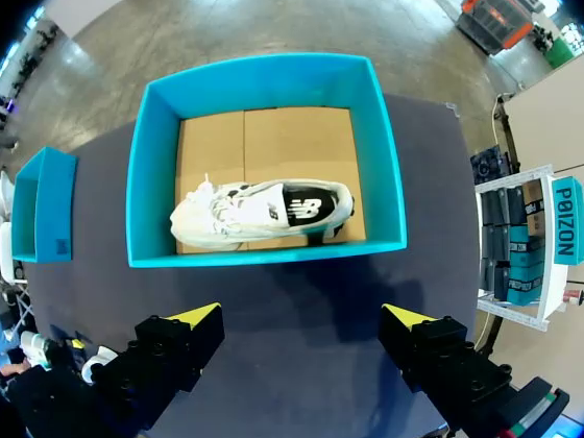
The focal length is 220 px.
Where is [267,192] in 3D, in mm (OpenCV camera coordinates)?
(-31, -34, 275)

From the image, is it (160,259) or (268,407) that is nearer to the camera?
(160,259)

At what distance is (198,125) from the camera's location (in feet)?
1.297

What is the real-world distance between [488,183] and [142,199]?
1.599 meters

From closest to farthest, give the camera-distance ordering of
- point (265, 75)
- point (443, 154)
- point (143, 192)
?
1. point (143, 192)
2. point (265, 75)
3. point (443, 154)

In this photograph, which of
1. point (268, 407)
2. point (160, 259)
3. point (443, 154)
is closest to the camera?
point (160, 259)

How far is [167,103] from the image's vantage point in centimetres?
32.8

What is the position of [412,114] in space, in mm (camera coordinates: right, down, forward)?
(272, -245, 409)

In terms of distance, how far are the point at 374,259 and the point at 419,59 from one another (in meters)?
2.012

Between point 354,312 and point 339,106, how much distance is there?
0.404m

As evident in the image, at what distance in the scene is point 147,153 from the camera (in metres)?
0.289

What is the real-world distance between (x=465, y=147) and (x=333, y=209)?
0.417 metres

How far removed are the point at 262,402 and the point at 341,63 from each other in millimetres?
667

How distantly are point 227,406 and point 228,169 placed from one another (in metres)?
0.520

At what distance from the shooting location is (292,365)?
36.3 cm

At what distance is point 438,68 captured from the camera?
4.312 feet

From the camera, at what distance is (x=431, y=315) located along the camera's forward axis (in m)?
0.371

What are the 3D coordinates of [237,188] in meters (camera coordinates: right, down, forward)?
(-0.079, -0.044, 0.307)

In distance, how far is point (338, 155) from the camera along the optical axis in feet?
1.292

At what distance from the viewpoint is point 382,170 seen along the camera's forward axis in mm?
289

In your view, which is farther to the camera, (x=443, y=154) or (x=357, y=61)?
(x=443, y=154)

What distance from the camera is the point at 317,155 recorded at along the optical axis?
39.4 cm
